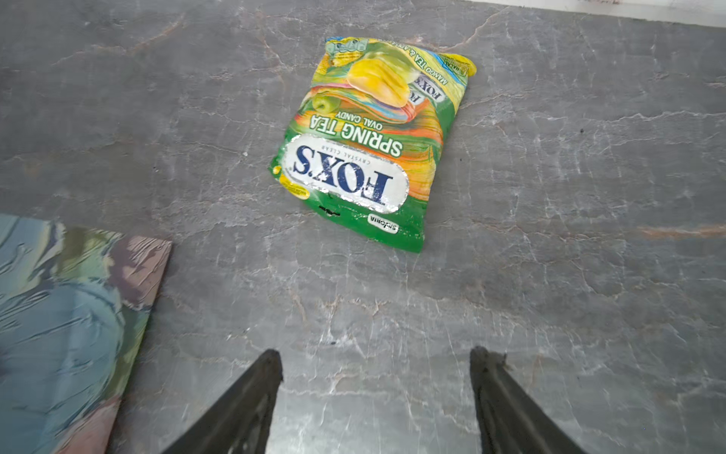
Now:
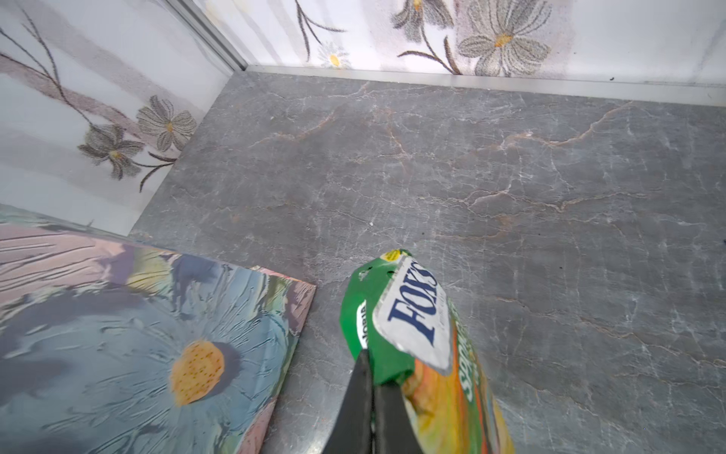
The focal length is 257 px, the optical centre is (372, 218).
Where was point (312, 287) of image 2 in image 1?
[164, 244]
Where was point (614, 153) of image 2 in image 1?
[496, 57]
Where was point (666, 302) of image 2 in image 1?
[540, 192]
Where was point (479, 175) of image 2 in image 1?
hidden
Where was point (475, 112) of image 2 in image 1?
[362, 16]
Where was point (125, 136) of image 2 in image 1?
out of view
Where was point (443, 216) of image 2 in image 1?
hidden
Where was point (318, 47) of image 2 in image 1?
out of view
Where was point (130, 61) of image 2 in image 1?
out of view
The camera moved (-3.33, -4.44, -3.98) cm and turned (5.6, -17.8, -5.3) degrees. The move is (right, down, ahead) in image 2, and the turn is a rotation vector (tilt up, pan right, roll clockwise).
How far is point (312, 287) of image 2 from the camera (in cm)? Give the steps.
In image 1: (164, 244)
Lens distortion: small
With the camera's turn undone = (164, 244) rotated by (-5.6, 17.8, 5.3) degrees = (269, 250)
Parallax in x = 269 - 312 = -43 px
Pixels from centre = 269 - 372 = -103 px
Depth = (focal length * move right - pixels from centre * move ahead) / parallax = (257 * (-3.33) - (-103) * (-3.98)) / (-43) = (-855.81 - 409.94) / (-43) = -1265.75 / (-43) = 29.4 cm
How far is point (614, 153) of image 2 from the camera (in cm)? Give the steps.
In image 1: (496, 57)
Lens distortion: small, but non-square pixels can throw off triangulation
Depth by eye ~ 23.1 cm
